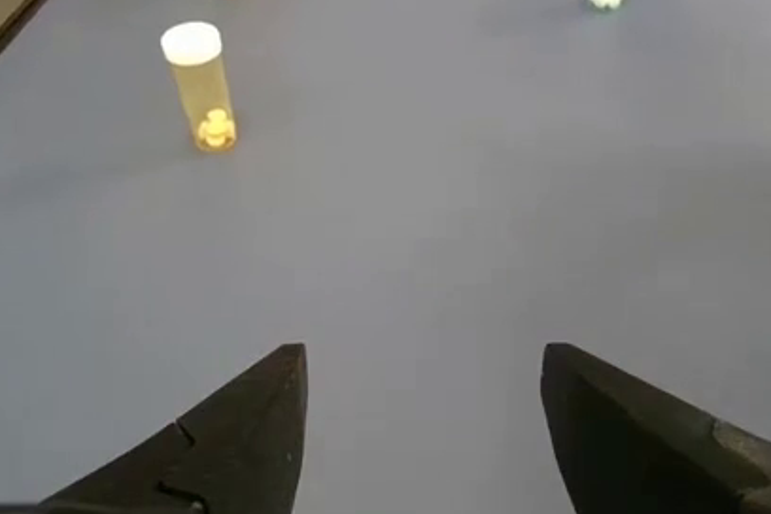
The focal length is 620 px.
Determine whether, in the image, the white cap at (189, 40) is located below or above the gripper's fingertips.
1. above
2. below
1
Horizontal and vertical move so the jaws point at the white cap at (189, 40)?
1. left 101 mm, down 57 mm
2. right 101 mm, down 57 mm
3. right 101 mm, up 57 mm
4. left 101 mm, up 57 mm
4
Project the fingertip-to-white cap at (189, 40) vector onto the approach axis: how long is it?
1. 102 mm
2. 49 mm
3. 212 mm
3
